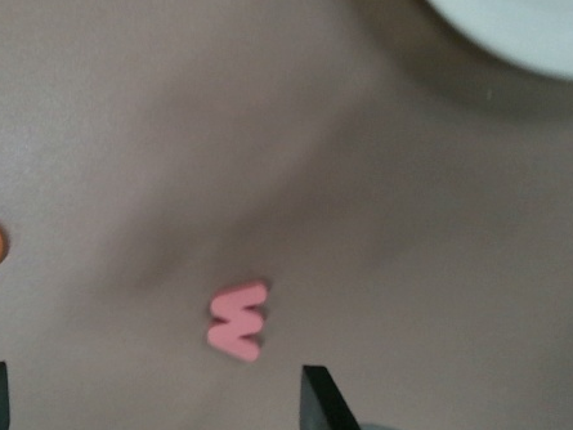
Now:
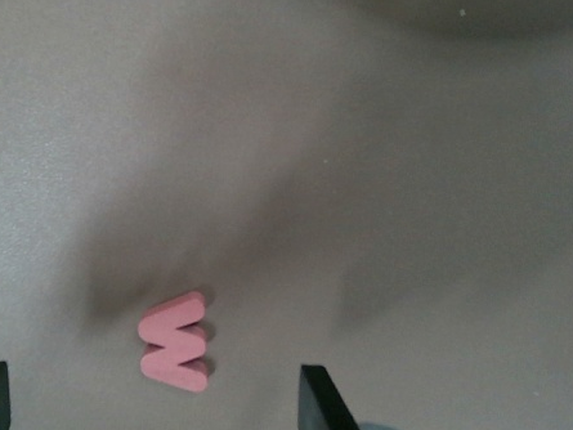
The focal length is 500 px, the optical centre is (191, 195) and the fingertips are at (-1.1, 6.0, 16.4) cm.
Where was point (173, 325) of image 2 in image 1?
[240, 305]
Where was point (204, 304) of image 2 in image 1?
[265, 290]
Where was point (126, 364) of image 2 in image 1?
[194, 334]
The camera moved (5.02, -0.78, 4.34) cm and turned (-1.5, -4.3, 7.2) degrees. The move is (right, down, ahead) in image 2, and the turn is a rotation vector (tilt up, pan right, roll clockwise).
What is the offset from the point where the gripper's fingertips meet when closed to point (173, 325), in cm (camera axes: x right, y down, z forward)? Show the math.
Same point in image 1: (240, 305)
Lens distortion: small
With the camera's turn undone = (240, 305) rotated by (1.5, 4.3, -7.2) degrees = (291, 283)
Parallax in x = 291 - 173 = 118 px
Pixels from centre = 291 - 191 = 100 px
Depth = (focal length * move right - pixels from centre * move ahead) / parallax = (500 * 5.02 - 100 * 4.34) / 118 = (2510 - 434) / 118 = 2076 / 118 = 17.6 cm
Right of the camera = (x - centre x) * depth / focal length = (173 - 191) * 17.6 / 500 = -0.6 cm
Down from the camera = (y - centre y) * depth / focal length = (325 - 195) * 17.6 / 500 = 4.6 cm
Offset = (right, down, depth) - fingertips = (-0.6, 4.6, 17.6) - (-1.1, 6.0, 16.4) = (0.5, -1.4, 1.2) cm
Between the fingers? maybe
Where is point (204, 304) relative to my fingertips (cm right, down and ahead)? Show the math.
Same point in image 1: (265, 290)
Lens distortion: small
With the camera's turn undone = (265, 290) rotated by (1.5, 4.3, -7.2) degrees = (314, 265)
Parallax in x = 314 - 204 = 110 px
Pixels from centre = 314 - 191 = 123 px
Depth = (focal length * move right - pixels from centre * move ahead) / parallax = (500 * 5.02 - 123 * 4.34) / 110 = (2510 - 533.82) / 110 = 1976.18 / 110 = 18.0 cm
Right of the camera = (x - centre x) * depth / focal length = (204 - 191) * 18.0 / 500 = 0.5 cm
Down from the camera = (y - centre y) * depth / focal length = (304 - 195) * 18.0 / 500 = 3.9 cm
Offset = (right, down, depth) - fingertips = (0.5, 3.9, 18.0) - (-1.1, 6.0, 16.4) = (1.6, -2.1, 1.6) cm
Between the fingers? no
